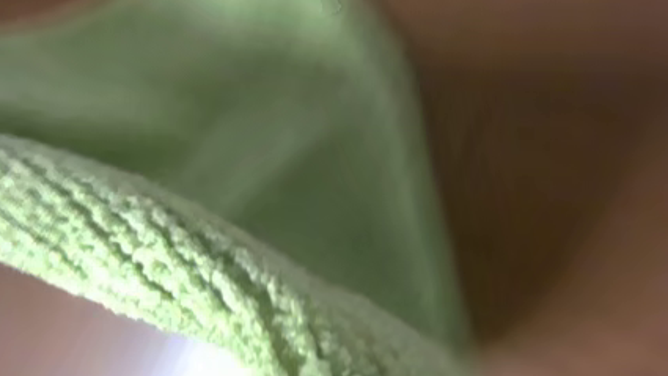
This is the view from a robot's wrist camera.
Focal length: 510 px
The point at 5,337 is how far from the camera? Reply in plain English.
The camera is separated from the point at 5,337 by 0.296 meters.
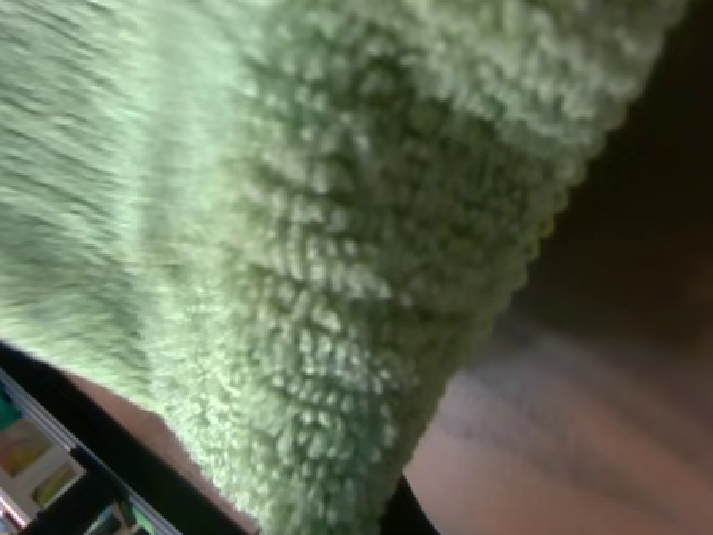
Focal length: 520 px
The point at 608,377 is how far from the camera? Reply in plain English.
The camera is separated from the point at 608,377 by 0.091 meters.
